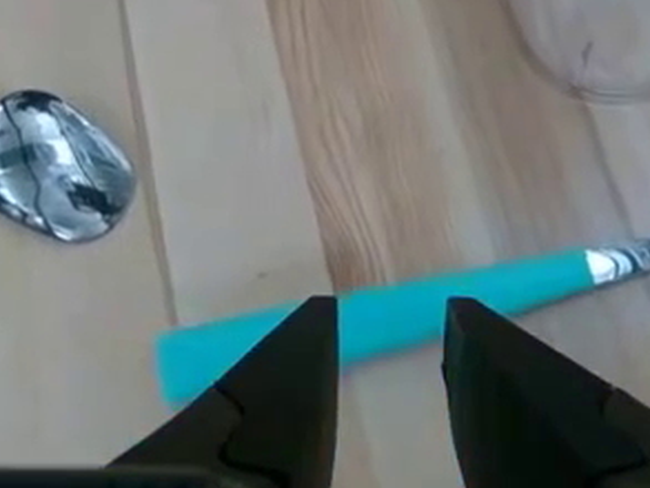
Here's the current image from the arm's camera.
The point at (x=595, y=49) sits 7.7 in from the camera.
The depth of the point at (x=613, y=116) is 7.5 in.
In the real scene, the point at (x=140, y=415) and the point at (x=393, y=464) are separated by 2.7 in, point to point.
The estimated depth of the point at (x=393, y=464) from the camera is 7.2 in.
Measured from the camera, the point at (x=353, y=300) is 7.3 in away.
